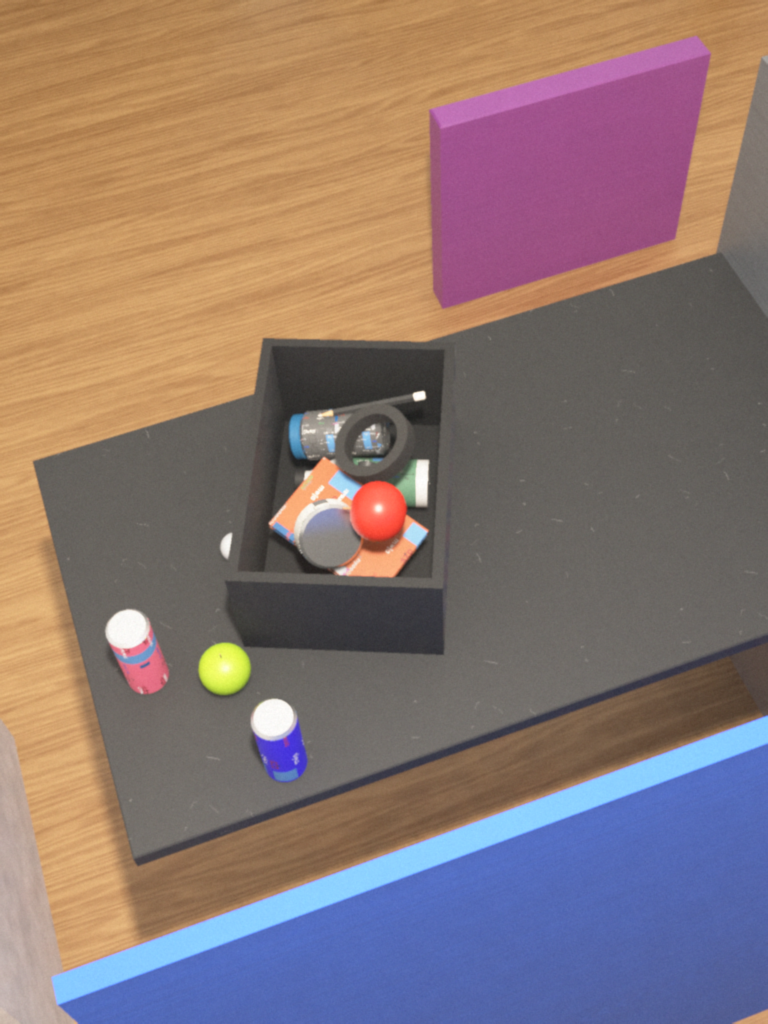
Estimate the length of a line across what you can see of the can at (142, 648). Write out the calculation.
True span ≈ 5.1 cm
Opposite edges: (118, 660), (157, 642)
Apparent span = √((157 − 118)² + (660 − 642)²) = 43 px
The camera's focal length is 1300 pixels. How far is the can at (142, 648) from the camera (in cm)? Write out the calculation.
Distance from the camera = focal length × true span ÷ apparent span = 1300 × 5.1 ÷ 43 = 154.2 cm
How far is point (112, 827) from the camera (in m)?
2.40
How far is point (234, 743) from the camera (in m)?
1.61
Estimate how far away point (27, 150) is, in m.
3.44
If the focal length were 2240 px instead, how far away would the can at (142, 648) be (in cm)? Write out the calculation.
Distance from the camera = focal length × true span ÷ apparent span = 2240 × 5.1 ÷ 43 = 265.7 cm
